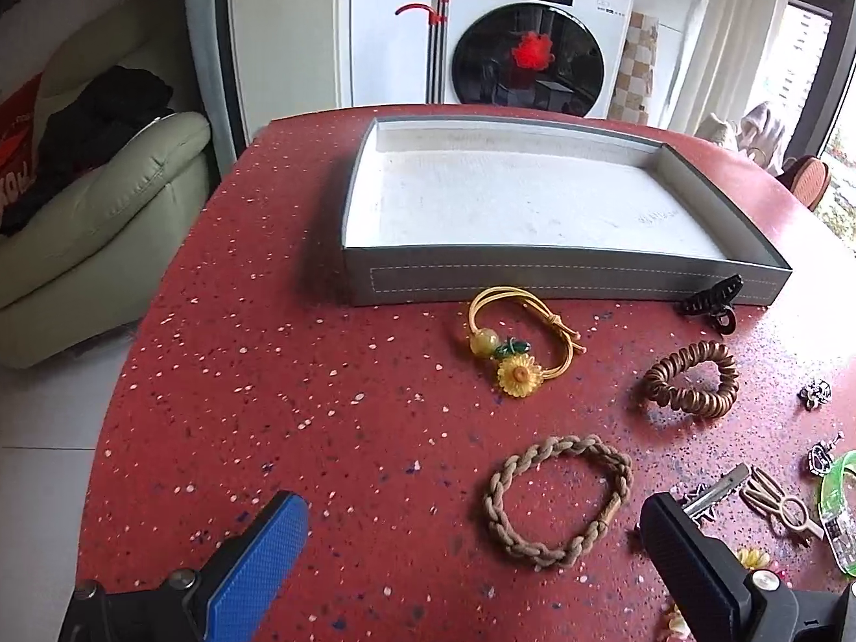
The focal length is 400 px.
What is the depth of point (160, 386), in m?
0.160
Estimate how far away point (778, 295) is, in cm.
24.8
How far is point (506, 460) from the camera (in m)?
0.149
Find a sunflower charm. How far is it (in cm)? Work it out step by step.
Pixel: (517, 373)
Endpoints: (499, 385), (538, 365)
Apparent size = sqrt((538 - 499)^2 + (385 - 365)^2) = 44 px
Physical size: about 1.8 cm
Distance = focal length * physical size / apparent size = 400 * 1.8 / 44 = 16.4 cm
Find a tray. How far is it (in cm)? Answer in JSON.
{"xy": [456, 206], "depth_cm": 25.4}
